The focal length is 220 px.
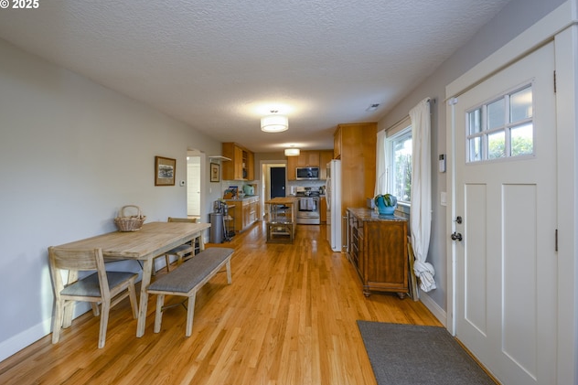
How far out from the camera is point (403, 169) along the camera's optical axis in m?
3.23

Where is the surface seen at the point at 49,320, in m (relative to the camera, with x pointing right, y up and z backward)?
(-2.10, -1.13, -1.91)

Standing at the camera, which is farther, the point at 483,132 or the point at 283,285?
the point at 283,285

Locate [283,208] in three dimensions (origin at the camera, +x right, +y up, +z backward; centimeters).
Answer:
(-14, -46, -639)

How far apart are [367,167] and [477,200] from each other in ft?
8.07

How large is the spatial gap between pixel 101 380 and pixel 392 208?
9.92 feet

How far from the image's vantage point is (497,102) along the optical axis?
142cm

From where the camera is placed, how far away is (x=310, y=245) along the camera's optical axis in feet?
15.3

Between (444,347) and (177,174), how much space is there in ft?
13.4

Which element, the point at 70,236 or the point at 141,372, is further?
the point at 70,236

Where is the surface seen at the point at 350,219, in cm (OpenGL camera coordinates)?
(102, -44, -354)

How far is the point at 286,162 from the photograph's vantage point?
7.18m

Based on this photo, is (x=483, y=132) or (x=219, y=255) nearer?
(x=483, y=132)

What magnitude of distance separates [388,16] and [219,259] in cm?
263

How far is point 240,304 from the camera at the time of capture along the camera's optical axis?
2338 millimetres

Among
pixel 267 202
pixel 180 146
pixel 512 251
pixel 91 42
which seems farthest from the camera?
pixel 267 202

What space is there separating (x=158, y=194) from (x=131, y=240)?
1329mm

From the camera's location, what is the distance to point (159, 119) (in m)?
3.31

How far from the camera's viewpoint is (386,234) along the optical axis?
2467 mm

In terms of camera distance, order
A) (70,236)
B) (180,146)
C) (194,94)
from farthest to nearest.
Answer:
1. (180,146)
2. (194,94)
3. (70,236)

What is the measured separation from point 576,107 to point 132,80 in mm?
3347

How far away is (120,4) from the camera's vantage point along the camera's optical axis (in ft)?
4.27

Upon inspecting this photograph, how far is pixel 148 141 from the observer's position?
308cm
